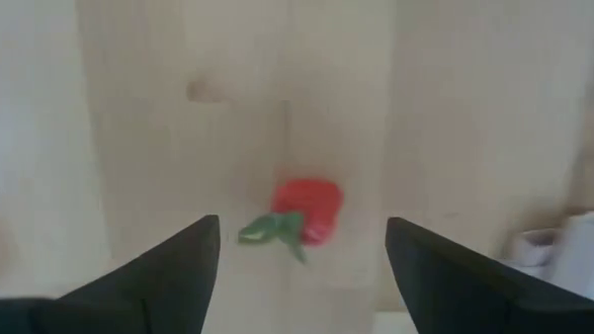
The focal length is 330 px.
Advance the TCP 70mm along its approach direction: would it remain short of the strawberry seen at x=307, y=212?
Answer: No
